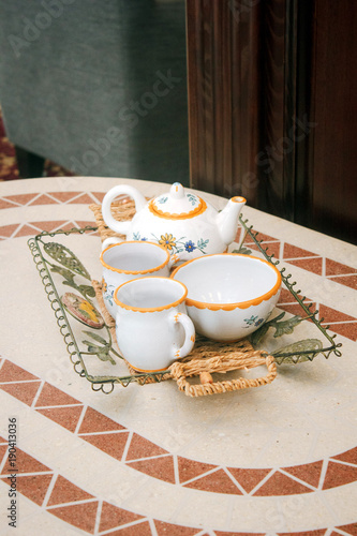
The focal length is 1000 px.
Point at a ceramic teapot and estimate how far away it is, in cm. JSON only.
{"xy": [176, 221], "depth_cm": 141.4}
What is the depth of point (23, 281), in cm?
155.8
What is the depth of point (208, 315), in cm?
128.1
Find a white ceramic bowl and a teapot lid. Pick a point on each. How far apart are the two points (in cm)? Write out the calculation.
White ceramic bowl: at (228, 294), depth ≈ 138.9 cm
Teapot lid: at (177, 204), depth ≈ 142.7 cm
Offset across the image ≈ 14.6 cm
Depth offset = 142.7 − 138.9 = 3.8 cm
Distance = √(offset across the image² + depth offset²) = √(14.6² + 3.8²) = 15.1 cm
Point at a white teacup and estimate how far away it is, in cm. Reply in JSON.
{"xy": [152, 323], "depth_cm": 123.4}
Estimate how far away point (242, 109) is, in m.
1.882
